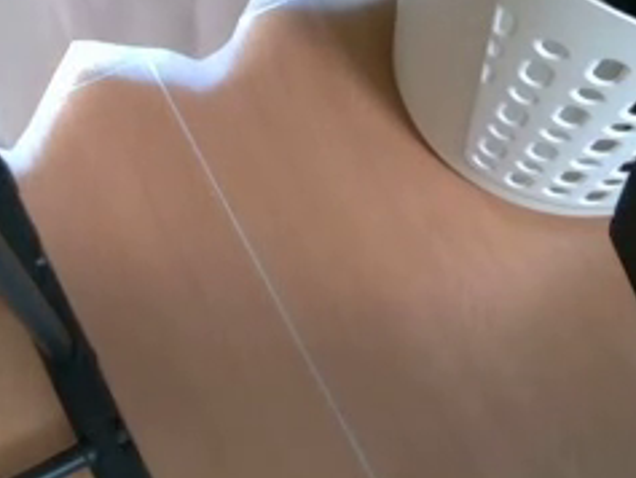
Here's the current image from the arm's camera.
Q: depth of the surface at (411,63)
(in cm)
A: About 74.3 centimetres from the camera.
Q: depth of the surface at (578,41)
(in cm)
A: About 51.1 centimetres from the camera.
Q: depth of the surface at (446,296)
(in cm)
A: About 77.5 centimetres from the camera.
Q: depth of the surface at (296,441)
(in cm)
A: About 71.9 centimetres from the camera.
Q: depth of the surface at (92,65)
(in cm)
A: About 81.8 centimetres from the camera.
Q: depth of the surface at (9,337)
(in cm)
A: About 72.4 centimetres from the camera.
